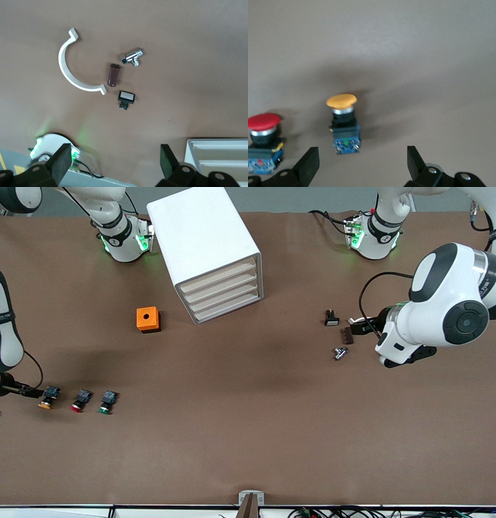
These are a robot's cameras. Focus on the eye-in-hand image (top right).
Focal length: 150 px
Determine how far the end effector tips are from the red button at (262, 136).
about 5.4 in

